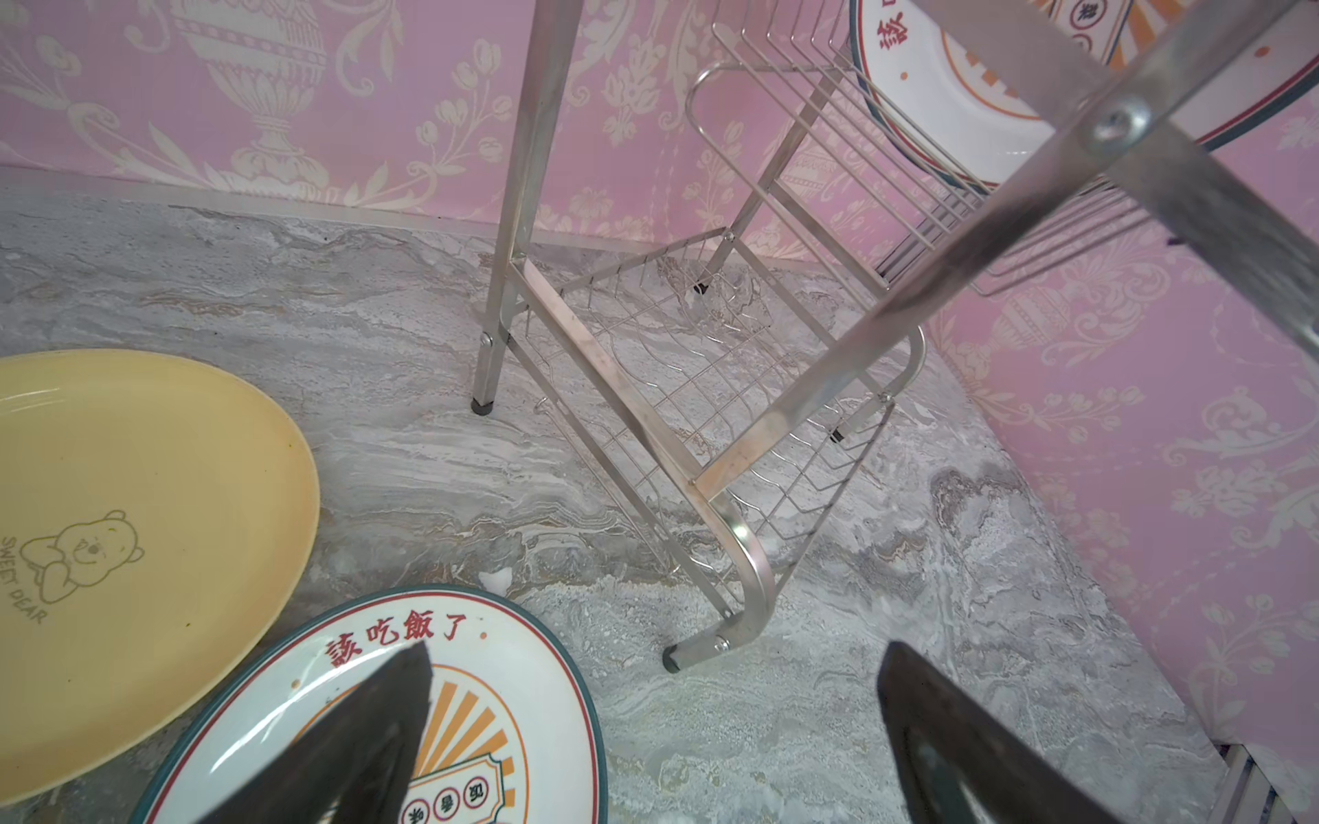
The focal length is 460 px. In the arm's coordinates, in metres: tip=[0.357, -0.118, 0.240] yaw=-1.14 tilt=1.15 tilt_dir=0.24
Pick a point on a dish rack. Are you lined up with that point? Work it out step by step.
Dish rack: pixel (725, 416)
Going straight down, the gripper lands at: (485, 741)
Offset right in the picture: about 0.187 m
Offset up in the picture: about 0.263 m
Picture right, in the arm's axes = (cos(yaw), sin(yaw)) = (cos(-1.14), sin(-1.14)) = (0.418, -0.909)
Picture up, in the arm's axes = (-sin(yaw), cos(yaw)) = (0.909, 0.418)
Move = offset right * picture right + offset up * picture up = 0.187 * (0.418, -0.909) + 0.263 * (0.909, 0.418) = (0.317, -0.060) m
Target = tip + move = (0.357, -0.118) + (0.317, -0.060) = (0.674, -0.178) m
Distance to move = sqrt(0.317^2 + (-0.060)^2) = 0.323 m
Lined up (within 0.02 m)? 0.323 >= 0.02, so no
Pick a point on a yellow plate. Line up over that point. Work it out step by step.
Yellow plate: pixel (162, 490)
Going straight down, the gripper lands at: (485, 741)
Offset right in the picture: about -0.194 m
Offset up in the picture: about 0.104 m
Picture right, in the arm's axes = (cos(yaw), sin(yaw)) = (cos(-1.14), sin(-1.14)) = (0.418, -0.909)
Picture up, in the arm's axes = (-sin(yaw), cos(yaw)) = (0.909, 0.418)
Move = offset right * picture right + offset up * picture up = -0.194 * (0.418, -0.909) + 0.104 * (0.909, 0.418) = (0.013, 0.220) m
Target = tip + move = (0.357, -0.118) + (0.013, 0.220) = (0.370, 0.102) m
Distance to move = sqrt(0.013^2 + 0.220^2) = 0.220 m
Already lined up (within 0.02 m)? 0.220 >= 0.02, so no
